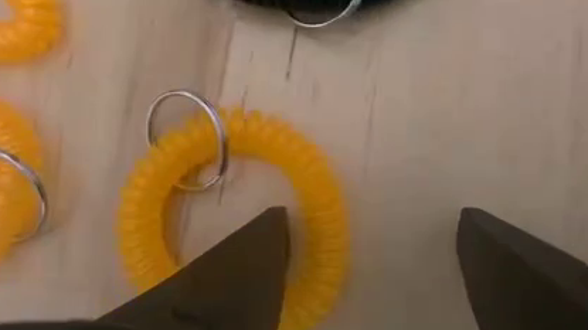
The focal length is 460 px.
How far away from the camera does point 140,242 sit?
96mm

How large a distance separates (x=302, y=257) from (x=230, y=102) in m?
0.036

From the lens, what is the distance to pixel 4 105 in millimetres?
102

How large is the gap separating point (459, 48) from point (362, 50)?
2.2 centimetres

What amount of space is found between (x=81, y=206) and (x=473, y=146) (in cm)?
8.4

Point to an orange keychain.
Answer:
(233,225)

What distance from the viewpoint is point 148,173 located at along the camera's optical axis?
0.097 meters

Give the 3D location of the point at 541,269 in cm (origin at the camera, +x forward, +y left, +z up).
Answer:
(7.1, -4.0, -1.7)

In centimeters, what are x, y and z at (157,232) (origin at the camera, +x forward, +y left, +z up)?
(9.7, 2.7, -1.4)

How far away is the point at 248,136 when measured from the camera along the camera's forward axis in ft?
0.315

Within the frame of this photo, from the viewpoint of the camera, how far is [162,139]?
0.321 ft

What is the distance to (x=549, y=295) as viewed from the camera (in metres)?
0.068

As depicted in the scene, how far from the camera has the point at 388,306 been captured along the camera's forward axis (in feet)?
0.301

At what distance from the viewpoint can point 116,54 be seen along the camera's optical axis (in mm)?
101

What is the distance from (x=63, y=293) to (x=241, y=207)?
4.0cm
